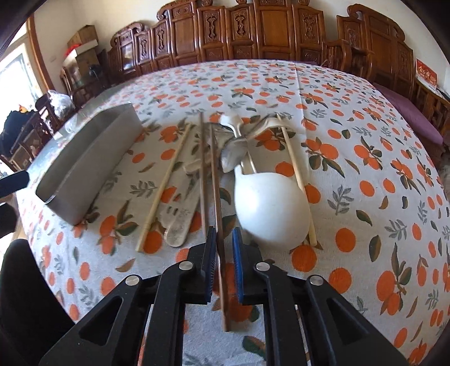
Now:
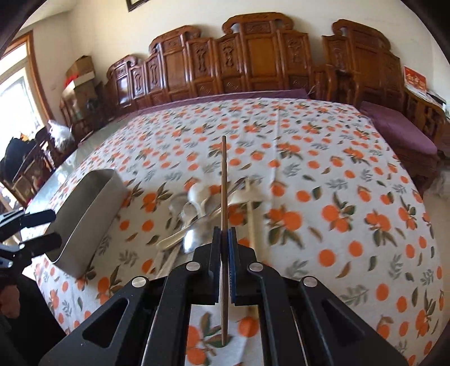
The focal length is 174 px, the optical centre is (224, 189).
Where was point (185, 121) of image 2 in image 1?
[200, 73]
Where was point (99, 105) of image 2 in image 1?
[102, 72]
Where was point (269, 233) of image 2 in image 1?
[309, 159]
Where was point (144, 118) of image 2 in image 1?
[153, 75]
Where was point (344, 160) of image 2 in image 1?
[365, 116]
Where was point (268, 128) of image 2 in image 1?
[289, 81]
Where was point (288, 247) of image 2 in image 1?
[330, 174]
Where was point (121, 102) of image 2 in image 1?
[125, 68]
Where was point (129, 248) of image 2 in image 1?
[144, 179]
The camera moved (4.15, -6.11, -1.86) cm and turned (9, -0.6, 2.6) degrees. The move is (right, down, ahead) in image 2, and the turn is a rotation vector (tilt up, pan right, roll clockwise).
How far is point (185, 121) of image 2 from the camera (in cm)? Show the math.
In image 1: (200, 73)
Lens distortion: too large to triangulate
Estimated depth ≈ 51.2 cm
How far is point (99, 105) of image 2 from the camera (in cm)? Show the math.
In image 1: (102, 72)
Lens distortion: too large to triangulate
Estimated depth ≈ 142.9 cm
